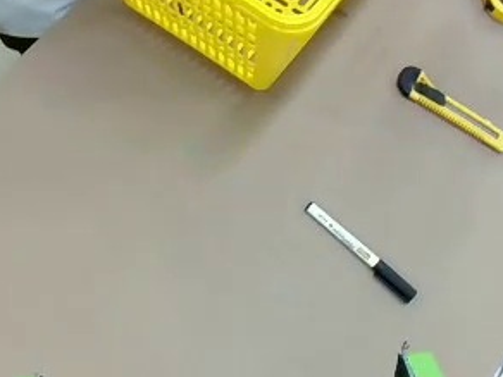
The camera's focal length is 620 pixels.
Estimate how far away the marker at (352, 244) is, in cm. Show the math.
Actual size ≈ 13.7 cm
Edge pixels: (308, 205), (412, 297)
Size in pixels = √((412 − 308)² + (297 − 205)²) = 139 px
Depth = focal length × actual size / size in pixels = 620 × 13.7 / 139 = 61.1 cm
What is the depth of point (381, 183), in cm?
60.9
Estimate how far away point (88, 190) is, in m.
0.608
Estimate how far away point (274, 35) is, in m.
0.489
